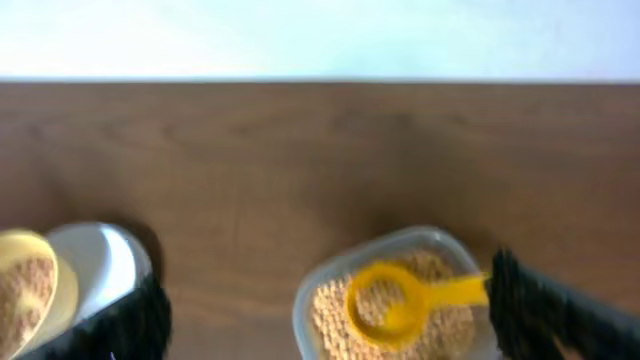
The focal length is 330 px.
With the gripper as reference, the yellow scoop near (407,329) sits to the right.
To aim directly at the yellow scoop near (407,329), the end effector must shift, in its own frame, down.
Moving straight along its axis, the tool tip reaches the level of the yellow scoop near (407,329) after 11.3cm.
